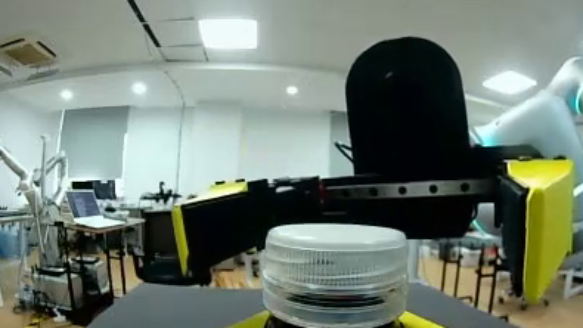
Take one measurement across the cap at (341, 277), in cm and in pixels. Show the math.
Real size ≈ 4.1 cm
Edge pixels: (261, 277), (406, 277)
Size in pixels = 406 - 261 = 145 px
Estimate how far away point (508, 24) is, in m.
2.19
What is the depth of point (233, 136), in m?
4.48
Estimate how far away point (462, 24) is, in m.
2.35
